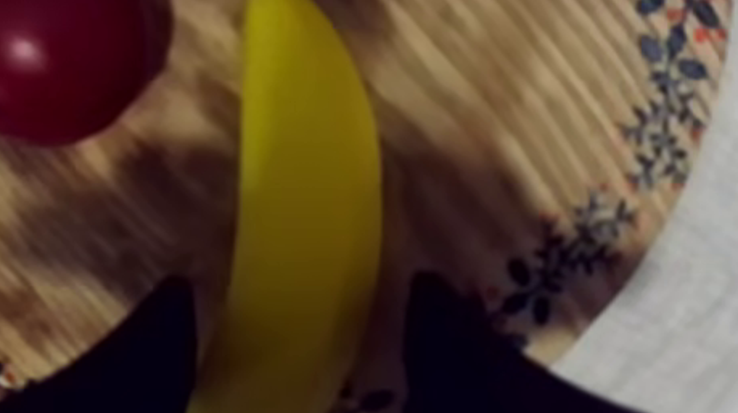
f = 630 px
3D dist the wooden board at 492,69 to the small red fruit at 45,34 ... 93 mm
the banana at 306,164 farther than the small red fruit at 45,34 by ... 24 mm
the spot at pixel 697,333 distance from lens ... 165 mm
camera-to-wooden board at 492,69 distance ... 136 mm
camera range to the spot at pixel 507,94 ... 137 mm
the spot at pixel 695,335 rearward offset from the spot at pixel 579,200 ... 24 mm
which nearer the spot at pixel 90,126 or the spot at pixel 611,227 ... the spot at pixel 90,126
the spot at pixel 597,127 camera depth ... 136 mm
